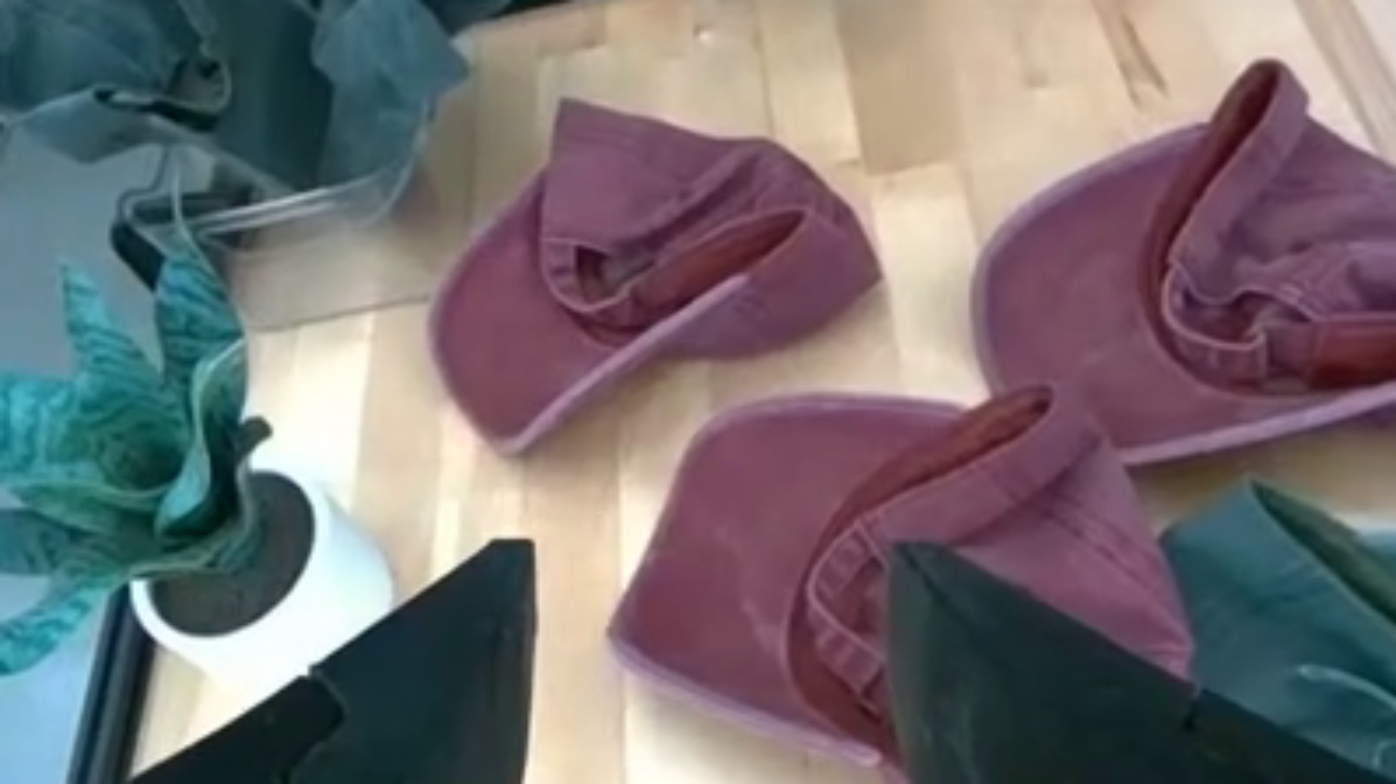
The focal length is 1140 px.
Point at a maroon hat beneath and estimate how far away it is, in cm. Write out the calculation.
Position in the image: (677, 246)
Edges: (431, 320), (809, 171)
Size in pixels = sqrt((809 - 431)^2 + (320 - 171)^2) = 406 px
True size ≈ 21.1 cm
Depth = focal length * true size / size in pixels = 1140 * 21.1 / 406 = 59.2 cm
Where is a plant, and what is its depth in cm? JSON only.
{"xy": [117, 446], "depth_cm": 43.2}
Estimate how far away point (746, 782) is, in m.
0.458
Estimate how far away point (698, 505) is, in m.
0.518
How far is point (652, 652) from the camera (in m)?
0.457
